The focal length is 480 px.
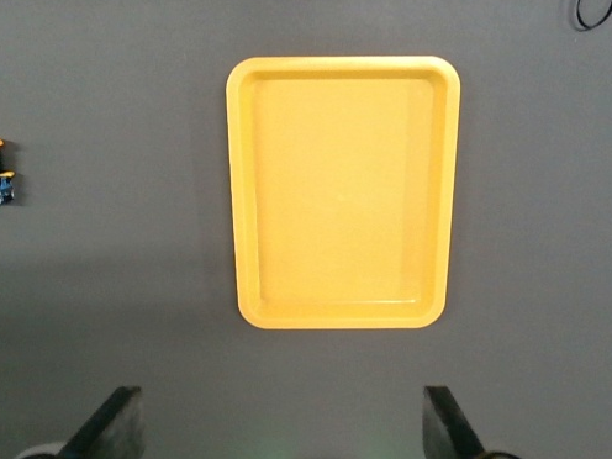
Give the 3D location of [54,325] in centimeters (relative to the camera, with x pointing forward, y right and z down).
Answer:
(65.9, -35.0, 13.3)

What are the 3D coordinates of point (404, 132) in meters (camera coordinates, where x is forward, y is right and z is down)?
(0.579, 0.119, -0.117)

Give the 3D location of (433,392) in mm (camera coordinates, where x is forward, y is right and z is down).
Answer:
(142, 38, 49)

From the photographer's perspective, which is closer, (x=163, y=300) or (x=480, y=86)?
(x=480, y=86)

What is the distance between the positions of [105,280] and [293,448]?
14.38 inches

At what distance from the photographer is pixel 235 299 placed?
25.31 inches

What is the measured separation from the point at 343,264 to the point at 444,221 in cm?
13.9

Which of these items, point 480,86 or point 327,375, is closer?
point 480,86

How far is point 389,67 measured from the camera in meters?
0.540

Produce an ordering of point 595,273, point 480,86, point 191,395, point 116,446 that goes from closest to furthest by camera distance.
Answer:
point 116,446 → point 480,86 → point 595,273 → point 191,395

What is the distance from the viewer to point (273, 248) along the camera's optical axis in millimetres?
620

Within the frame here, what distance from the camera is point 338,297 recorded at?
63.8 centimetres

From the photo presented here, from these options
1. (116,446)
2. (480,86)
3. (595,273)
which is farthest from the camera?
(595,273)

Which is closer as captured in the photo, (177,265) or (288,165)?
(288,165)

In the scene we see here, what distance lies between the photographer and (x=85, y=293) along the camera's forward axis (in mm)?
645

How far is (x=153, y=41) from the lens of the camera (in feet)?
1.835

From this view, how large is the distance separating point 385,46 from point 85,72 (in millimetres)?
357

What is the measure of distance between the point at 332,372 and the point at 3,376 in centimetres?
47.6

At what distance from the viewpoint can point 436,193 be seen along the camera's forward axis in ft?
1.907

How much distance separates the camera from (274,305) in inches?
25.10

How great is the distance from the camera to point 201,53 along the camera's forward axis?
1.841 feet

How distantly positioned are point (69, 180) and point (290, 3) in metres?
0.350

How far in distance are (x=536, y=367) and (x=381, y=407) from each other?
0.223 metres
